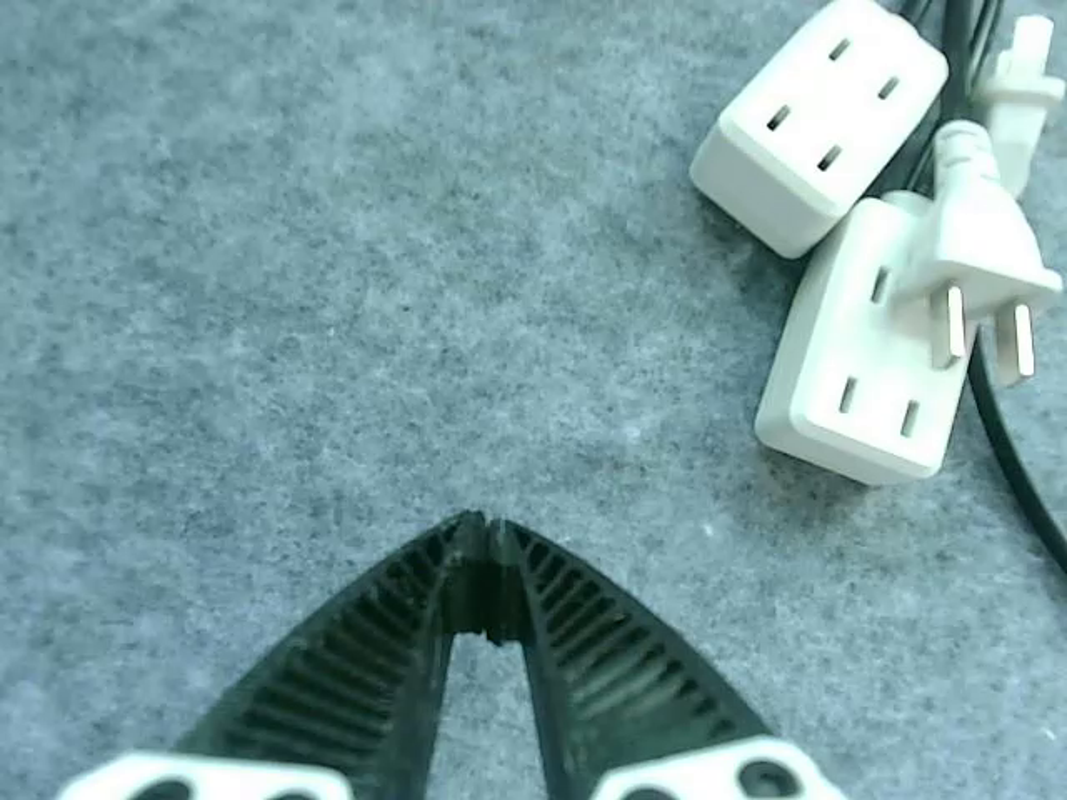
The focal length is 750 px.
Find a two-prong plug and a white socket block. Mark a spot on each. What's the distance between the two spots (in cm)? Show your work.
Two-prong plug: pixel (976, 265), depth: about 12.1 cm
White socket block: pixel (857, 400), depth: about 12.9 cm
Gap across the image: about 2.7 cm
Depth gap = 12.9 - 12.1 = 0.8 cm
Straight-line distance = sqrt(gap across the image^2 + depth gap^2) = sqrt(2.7^2 + 0.8^2) = 2.8 cm
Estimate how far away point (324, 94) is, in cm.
15.1
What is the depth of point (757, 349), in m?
0.149
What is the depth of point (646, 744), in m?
0.081
